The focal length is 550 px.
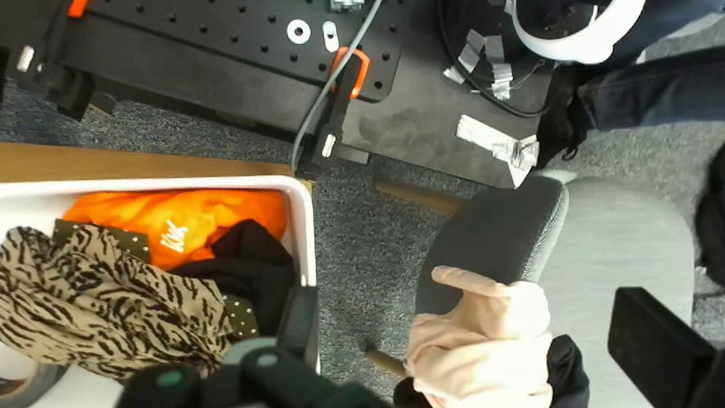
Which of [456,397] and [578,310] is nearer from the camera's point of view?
[456,397]

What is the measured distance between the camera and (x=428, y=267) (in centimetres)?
86.7

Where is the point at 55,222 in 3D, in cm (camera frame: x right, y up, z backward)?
(-30.4, -1.8, -54.4)

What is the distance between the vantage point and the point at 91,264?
520 millimetres

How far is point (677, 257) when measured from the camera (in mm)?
939

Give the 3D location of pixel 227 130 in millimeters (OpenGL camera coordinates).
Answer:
(-299, 162, -1221)

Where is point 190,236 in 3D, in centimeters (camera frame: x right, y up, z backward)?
(-17.5, -3.3, -55.4)

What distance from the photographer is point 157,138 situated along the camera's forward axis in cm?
119.7

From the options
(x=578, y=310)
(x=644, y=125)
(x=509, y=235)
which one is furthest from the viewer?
(x=644, y=125)

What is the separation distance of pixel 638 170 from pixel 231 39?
127.1 cm

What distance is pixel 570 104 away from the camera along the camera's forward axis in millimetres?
1169

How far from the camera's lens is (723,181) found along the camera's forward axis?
1.44 m

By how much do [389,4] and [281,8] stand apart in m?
0.09

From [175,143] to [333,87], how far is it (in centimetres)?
83.2

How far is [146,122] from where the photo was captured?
1.19m

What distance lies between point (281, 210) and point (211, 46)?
0.632 ft

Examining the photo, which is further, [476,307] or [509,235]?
[509,235]

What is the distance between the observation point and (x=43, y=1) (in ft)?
1.37

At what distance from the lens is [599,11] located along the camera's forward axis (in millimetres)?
390

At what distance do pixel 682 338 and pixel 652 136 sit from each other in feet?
4.86

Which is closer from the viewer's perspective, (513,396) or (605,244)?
(513,396)

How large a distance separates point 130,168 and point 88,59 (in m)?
0.16

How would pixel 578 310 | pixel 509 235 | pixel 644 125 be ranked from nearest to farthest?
1. pixel 509 235
2. pixel 578 310
3. pixel 644 125
